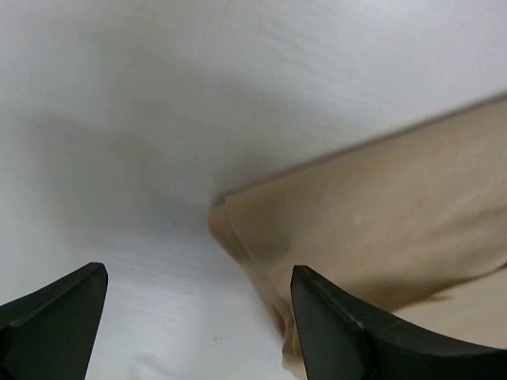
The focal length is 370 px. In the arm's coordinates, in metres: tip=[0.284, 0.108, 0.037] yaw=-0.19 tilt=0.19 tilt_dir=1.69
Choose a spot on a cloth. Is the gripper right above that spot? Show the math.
Cloth: at (409, 217)
Where the gripper would land: (201, 229)
Gap right in the image ≈ 0.085 m
Gap up in the image ≈ 0.016 m
Image right, in the arm's axes = (cos(yaw), sin(yaw)) = (cos(-0.19), sin(-0.19)) = (0.982, -0.189)
Image up, in the arm's axes = (-sin(yaw), cos(yaw)) = (0.189, 0.982)
Move = gap right × image right + gap up × image up = 0.085 × (0.982, -0.189) + 0.016 × (0.189, 0.982) = (0.086, 0.000) m
Target = tip + move = (0.284, 0.108) + (0.086, 0.000) = (0.370, 0.108) m
Length of the move = √(0.086² + 0.000²) = 0.086 m
Lined up (within 0.02 m)? 0.086 ≥ 0.02, so no
